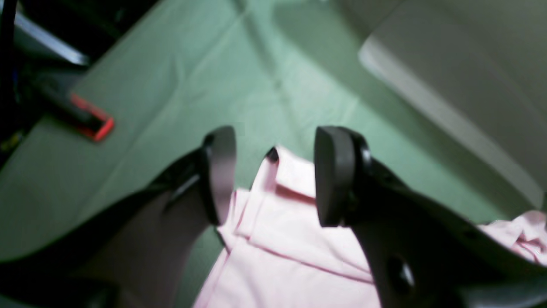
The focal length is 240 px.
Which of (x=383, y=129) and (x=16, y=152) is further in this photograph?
(x=383, y=129)

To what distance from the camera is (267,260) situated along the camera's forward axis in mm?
301

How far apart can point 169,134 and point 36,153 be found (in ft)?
0.446

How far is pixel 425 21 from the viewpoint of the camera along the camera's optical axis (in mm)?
388

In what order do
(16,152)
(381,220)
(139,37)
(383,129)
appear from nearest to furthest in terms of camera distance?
(381,220), (16,152), (139,37), (383,129)

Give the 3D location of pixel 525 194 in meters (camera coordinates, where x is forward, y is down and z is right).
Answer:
(0.478, 0.085, 0.529)

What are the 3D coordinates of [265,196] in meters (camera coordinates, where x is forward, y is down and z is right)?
(0.320, 0.058, -0.011)

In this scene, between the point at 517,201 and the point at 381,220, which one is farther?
the point at 517,201

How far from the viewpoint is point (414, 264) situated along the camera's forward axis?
0.063 metres

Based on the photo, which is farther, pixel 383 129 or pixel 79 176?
pixel 383 129

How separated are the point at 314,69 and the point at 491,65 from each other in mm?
294

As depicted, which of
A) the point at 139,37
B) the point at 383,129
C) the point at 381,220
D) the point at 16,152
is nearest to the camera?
the point at 381,220

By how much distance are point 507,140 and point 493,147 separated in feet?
0.094

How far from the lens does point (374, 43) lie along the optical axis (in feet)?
1.500

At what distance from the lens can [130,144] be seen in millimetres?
289

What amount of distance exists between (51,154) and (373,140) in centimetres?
44.2

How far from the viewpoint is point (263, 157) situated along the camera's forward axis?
33.6cm

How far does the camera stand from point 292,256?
1.018ft

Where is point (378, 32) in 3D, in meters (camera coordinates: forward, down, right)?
(0.443, -0.228, 0.197)

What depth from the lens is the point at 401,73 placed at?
46.3 centimetres

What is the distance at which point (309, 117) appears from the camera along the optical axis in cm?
37.5

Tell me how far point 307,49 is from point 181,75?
0.215m
